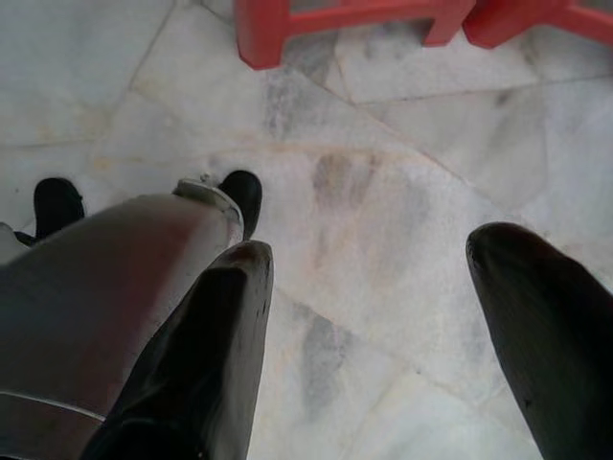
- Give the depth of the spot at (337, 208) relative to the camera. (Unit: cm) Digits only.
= 65.1
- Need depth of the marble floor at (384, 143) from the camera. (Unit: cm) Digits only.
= 63.9
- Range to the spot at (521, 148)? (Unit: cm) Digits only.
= 65.7
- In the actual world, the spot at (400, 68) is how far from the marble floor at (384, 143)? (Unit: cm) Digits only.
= 12.1
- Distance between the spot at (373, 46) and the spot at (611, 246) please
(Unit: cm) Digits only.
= 55.0
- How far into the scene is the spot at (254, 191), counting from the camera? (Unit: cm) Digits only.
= 62.2
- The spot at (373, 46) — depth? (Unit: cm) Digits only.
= 61.5
